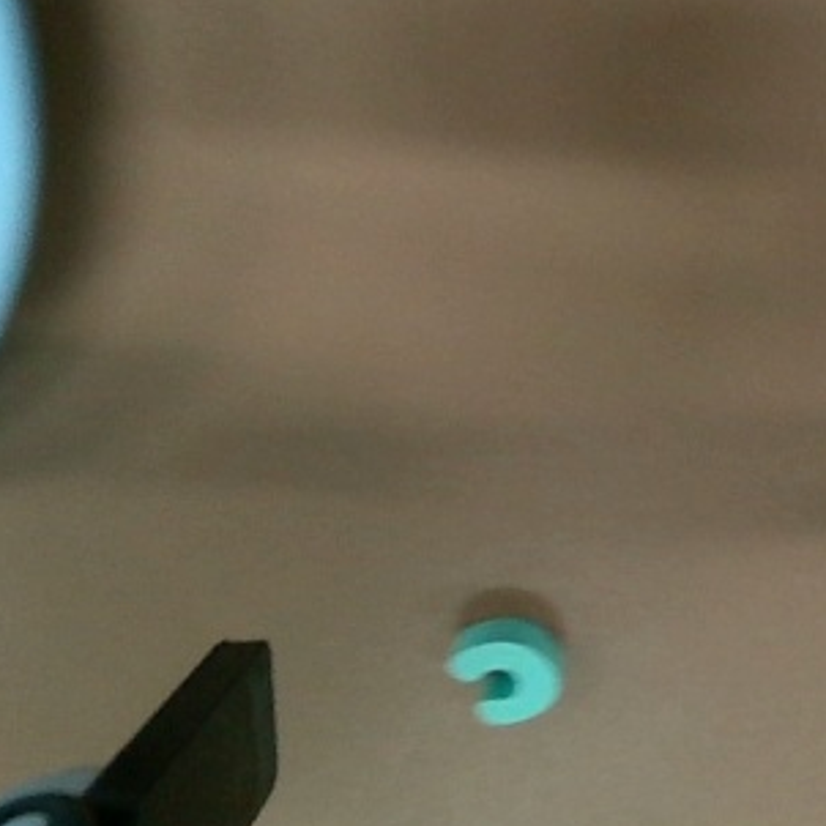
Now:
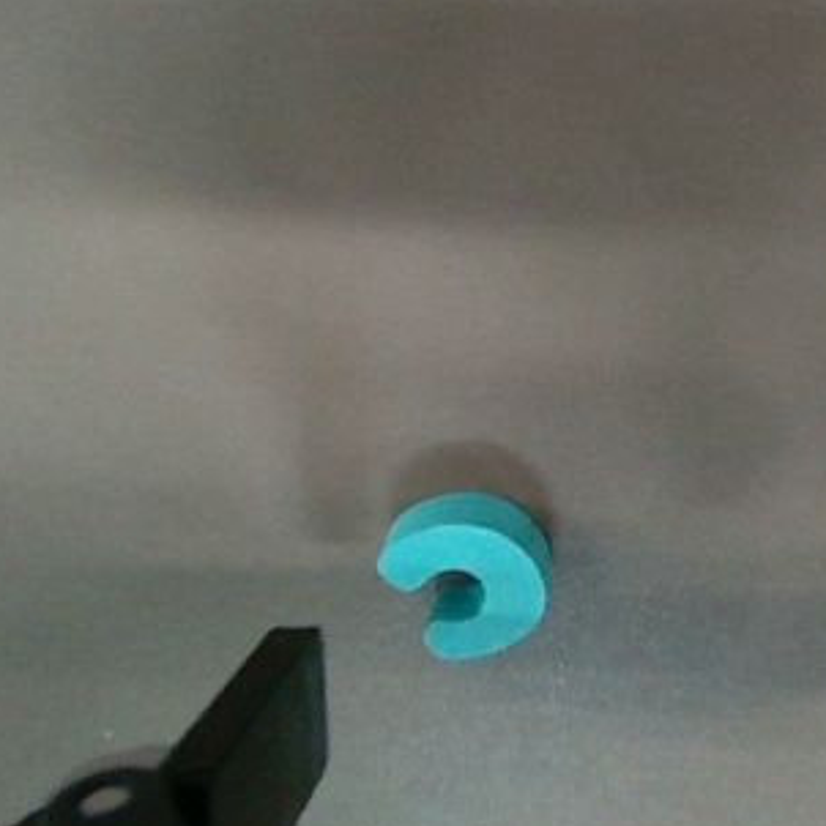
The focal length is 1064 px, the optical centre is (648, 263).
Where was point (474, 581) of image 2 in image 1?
[510, 675]
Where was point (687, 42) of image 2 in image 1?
[637, 356]
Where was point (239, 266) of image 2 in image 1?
[359, 484]
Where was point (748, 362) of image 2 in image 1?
[683, 537]
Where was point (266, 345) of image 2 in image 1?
[374, 530]
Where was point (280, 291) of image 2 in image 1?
[384, 498]
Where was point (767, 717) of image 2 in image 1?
[708, 761]
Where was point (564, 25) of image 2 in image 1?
[561, 348]
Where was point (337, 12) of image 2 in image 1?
[422, 343]
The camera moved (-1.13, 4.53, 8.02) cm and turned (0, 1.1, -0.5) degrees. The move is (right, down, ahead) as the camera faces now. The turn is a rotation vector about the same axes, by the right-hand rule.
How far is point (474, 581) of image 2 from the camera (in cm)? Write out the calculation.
In image 1: (510, 675)
Lens distortion: small
With the camera's turn undone = (510, 675) rotated by (0, -1.1, 0.5) degrees = (486, 675)
Parallax in y = 675 - 581 = 94 px
Pixels from centre = 675 - 263 = 412 px
Depth = (focal length × move down - pixels from centre × move ahead) / parallax = (1064 × 4.53 - 412 × 8.02) / 94 = (4819.92 - 3304.24) / 94 = 1515.68 / 94 = 16.1 cm
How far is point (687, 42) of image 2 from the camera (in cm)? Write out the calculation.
In image 1: (637, 356)
Lens distortion: small
With the camera's turn undone = (637, 356) rotated by (0, -1.1, 0.5) degrees = (616, 356)
Parallax in y = 356 - 42 = 314 px
Pixels from centre = 356 - 263 = 93 px
Depth = (focal length × move down - pixels from centre × move ahead) / parallax = (1064 × 4.53 - 93 × 8.02) / 314 = (4819.92 - 745.86) / 314 = 4074.06 / 314 = 13.0 cm
